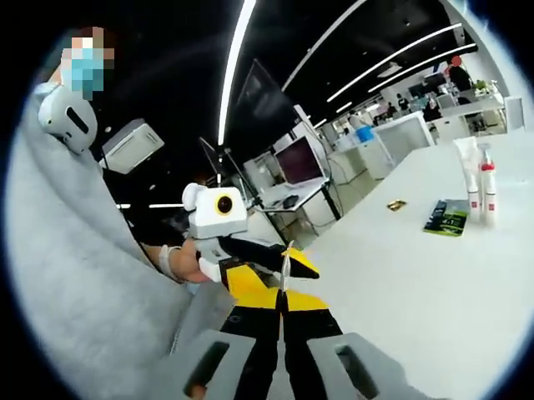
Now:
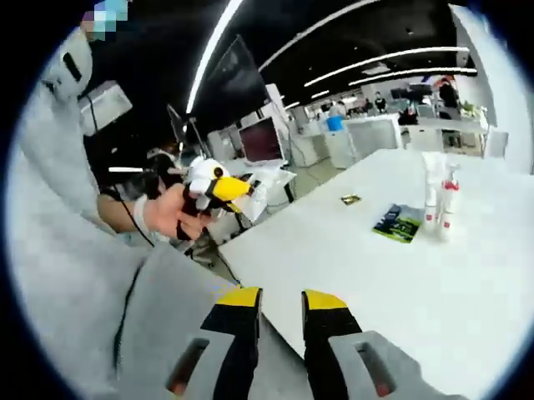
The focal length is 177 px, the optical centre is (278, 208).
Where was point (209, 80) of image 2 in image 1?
[236, 108]
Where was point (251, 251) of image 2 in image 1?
hidden
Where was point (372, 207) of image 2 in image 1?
[418, 209]
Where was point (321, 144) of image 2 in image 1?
[356, 157]
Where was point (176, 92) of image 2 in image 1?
[206, 125]
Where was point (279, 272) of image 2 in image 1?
[334, 288]
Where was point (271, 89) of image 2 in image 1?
[297, 109]
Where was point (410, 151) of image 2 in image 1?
[441, 145]
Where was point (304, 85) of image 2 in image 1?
[327, 100]
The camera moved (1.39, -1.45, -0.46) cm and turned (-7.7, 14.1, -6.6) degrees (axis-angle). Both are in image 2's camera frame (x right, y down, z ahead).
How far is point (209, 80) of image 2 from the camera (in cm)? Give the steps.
In image 1: (236, 108)
Lens distortion: too large to triangulate
Estimated depth ≈ 81.2 cm
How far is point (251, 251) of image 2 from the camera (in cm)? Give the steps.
In image 1: hidden, so can't triangulate
Estimated depth ≈ 51.4 cm
